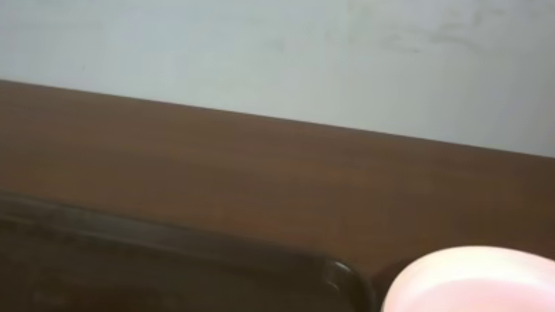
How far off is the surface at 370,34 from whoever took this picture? 22.6 in
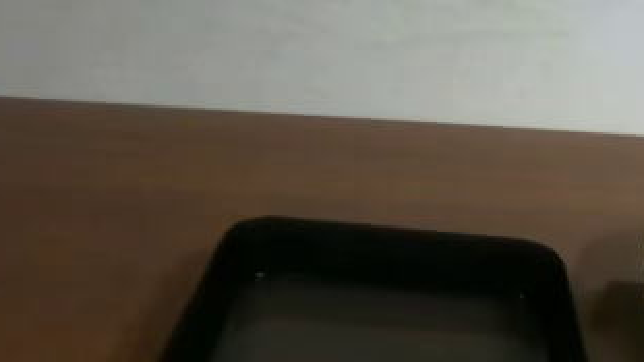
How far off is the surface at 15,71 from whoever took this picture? 25.4 in
